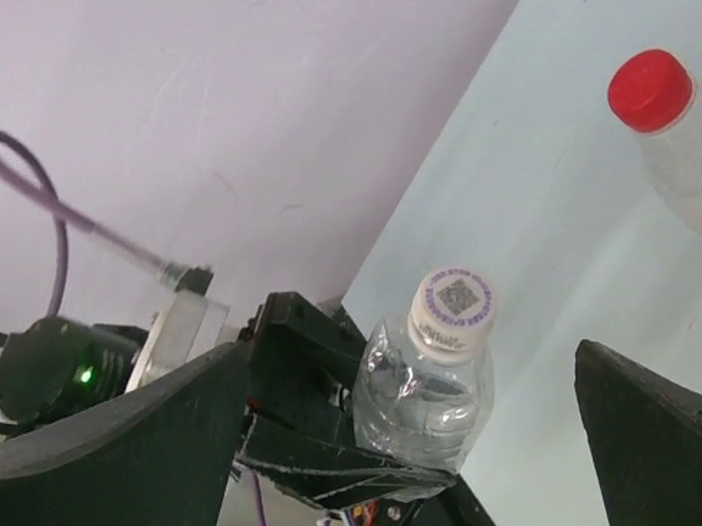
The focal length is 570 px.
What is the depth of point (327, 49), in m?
0.737
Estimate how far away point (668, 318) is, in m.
0.438
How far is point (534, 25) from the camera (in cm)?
71.4
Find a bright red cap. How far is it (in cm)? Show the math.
Position in the image: (649, 92)
Edges: (624, 64), (677, 117)
Apparent size = sqrt((677 - 624)^2 + (117 - 64)^2) = 75 px
Actual size ≈ 3.2 cm
Distance from the camera = focal length * actual size / apparent size = 570 * 3.2 / 75 = 24.3 cm
